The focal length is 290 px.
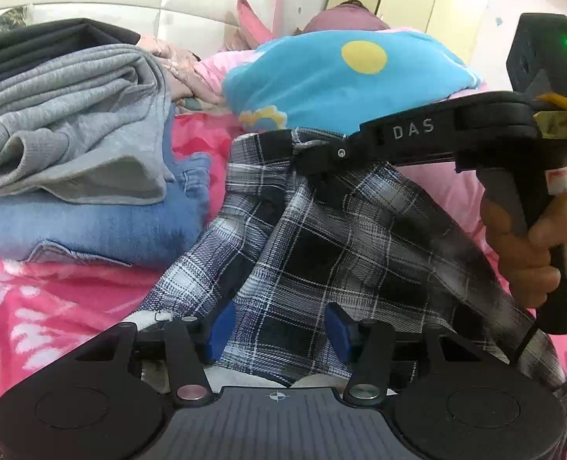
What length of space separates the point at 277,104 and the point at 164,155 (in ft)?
0.54

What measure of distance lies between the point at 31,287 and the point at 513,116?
262 mm

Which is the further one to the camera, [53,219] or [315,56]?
[315,56]

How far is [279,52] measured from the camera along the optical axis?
346 mm

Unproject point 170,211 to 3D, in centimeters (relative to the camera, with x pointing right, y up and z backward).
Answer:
(-6.8, 1.1, -16.5)

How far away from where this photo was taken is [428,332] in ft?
0.29

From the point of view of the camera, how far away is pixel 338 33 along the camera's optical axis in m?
0.33

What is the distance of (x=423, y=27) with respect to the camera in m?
1.43

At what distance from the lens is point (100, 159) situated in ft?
0.48

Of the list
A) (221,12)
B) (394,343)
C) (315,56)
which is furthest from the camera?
(221,12)

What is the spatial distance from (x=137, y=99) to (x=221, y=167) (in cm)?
12.9

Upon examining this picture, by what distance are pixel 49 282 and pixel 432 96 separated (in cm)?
41.7

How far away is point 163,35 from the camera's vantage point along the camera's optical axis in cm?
61.2

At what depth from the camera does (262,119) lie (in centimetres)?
35.1

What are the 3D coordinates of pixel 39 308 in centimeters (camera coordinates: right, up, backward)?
(-13.8, -4.3, -11.7)

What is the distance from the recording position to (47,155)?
132mm

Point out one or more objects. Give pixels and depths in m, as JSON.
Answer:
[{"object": "pink bedspread", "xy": [63, 295], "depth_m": 0.132}]

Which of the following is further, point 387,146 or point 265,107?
point 265,107
